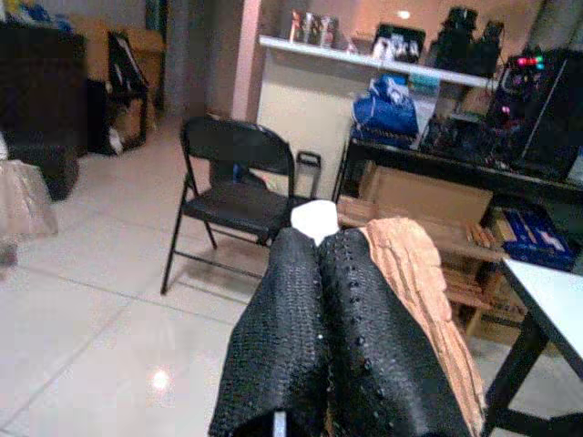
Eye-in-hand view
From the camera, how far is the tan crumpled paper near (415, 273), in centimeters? About 10.6cm
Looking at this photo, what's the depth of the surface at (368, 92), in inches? About 66.8in
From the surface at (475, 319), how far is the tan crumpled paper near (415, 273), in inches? About 50.9in
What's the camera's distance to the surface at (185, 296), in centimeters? About 136.8cm
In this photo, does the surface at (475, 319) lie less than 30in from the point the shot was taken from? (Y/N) N
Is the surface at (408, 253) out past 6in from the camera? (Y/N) N
